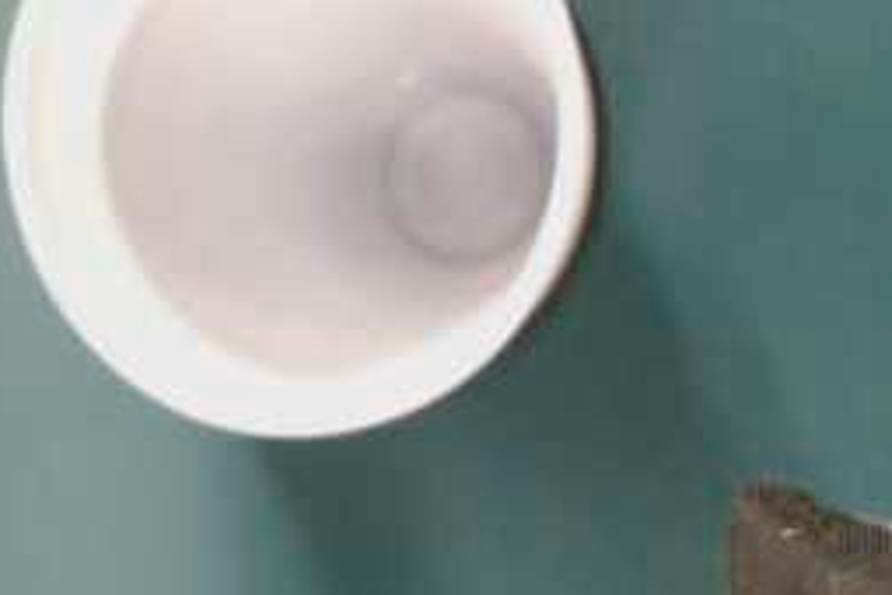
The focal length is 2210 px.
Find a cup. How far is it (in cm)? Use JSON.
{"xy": [302, 120], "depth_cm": 32.5}
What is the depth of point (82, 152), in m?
0.281
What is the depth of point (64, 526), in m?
0.364
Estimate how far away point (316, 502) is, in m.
0.361
